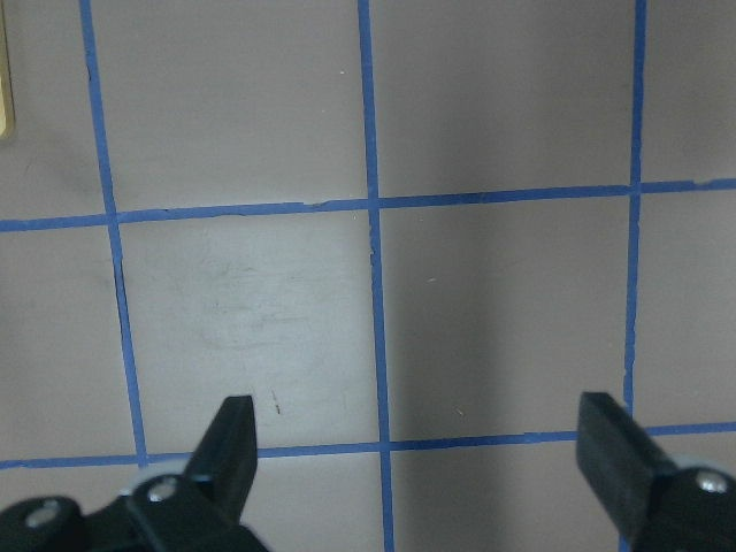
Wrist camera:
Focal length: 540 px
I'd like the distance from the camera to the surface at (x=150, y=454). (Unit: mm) 530 millimetres.
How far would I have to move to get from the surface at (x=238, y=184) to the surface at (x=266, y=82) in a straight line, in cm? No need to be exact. 9 centimetres.
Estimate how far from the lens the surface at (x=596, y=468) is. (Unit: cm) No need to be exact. 13 centimetres.
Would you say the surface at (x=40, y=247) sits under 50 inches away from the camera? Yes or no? Yes.
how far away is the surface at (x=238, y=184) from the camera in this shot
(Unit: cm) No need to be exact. 49 centimetres.
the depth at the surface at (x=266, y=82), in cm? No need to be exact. 47 centimetres.
